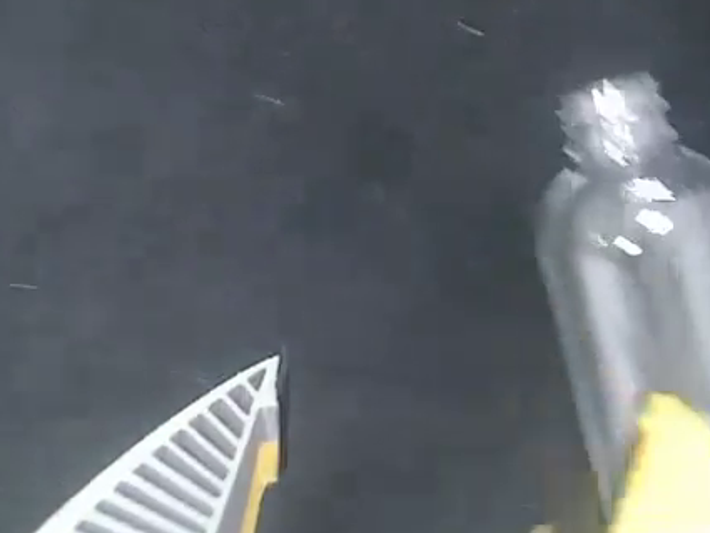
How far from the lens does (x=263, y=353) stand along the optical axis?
19.3 centimetres

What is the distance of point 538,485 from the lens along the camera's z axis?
198mm

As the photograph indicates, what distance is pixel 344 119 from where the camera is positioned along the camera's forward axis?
177 mm

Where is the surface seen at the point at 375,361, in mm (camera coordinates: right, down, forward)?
(5, 24, 191)

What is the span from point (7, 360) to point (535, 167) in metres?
0.14

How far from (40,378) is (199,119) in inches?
3.15

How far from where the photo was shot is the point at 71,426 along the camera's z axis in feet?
0.66

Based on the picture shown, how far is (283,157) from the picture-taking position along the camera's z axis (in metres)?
0.18

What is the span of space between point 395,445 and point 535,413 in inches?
1.46

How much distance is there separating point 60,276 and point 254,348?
0.168 feet

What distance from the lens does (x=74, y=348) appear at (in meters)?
0.20

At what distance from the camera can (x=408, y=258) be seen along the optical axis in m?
0.18

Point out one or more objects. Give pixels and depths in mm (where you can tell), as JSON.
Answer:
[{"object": "black table", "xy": [186, 134], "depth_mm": 180}, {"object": "clear uncapped plastic bottle", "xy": [667, 303]}]

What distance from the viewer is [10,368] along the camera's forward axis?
19.8cm

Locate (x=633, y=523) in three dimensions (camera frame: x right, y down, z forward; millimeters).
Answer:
(34, 31, 91)
